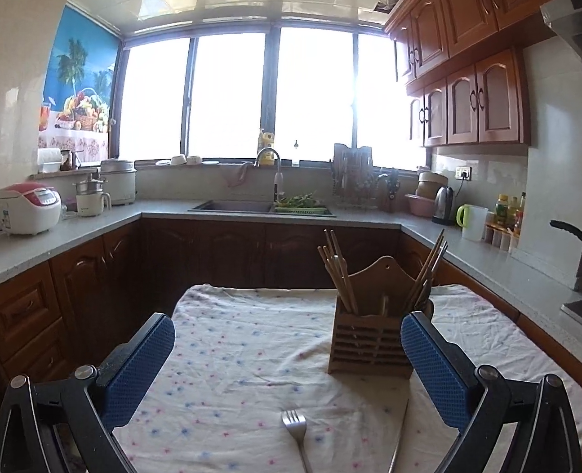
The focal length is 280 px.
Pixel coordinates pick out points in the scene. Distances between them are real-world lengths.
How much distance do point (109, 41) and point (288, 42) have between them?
153.4 cm

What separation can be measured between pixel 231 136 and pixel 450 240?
5.598ft

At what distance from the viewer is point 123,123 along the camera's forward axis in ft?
6.415

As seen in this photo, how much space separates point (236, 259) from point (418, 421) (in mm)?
1265

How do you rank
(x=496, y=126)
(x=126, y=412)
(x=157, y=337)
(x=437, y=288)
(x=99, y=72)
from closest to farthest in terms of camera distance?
(x=126, y=412) < (x=157, y=337) < (x=437, y=288) < (x=496, y=126) < (x=99, y=72)

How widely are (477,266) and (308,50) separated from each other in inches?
78.48

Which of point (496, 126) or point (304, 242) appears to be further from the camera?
point (304, 242)

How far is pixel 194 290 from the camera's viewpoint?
25.48 inches

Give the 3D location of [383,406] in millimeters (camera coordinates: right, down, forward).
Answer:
(135, 245, 331)

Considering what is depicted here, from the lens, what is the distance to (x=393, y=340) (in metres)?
0.378

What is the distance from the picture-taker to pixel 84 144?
1.556m

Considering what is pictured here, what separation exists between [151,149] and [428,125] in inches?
83.04

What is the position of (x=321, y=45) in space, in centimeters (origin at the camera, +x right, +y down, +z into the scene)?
(25.3, -154.3, 185.7)

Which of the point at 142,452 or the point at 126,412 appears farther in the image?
the point at 142,452

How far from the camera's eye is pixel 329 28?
1.772 metres

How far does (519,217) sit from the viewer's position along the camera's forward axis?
0.967 metres

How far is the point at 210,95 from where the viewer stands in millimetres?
1956

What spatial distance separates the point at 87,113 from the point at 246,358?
2141 millimetres

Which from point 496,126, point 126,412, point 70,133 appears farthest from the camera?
point 70,133

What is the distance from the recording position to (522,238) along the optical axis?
32.57 inches

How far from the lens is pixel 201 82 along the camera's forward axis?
192.7 centimetres

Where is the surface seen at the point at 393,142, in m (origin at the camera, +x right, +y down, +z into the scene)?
(0.826, -0.747, 2.029)

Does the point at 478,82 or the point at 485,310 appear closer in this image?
the point at 485,310
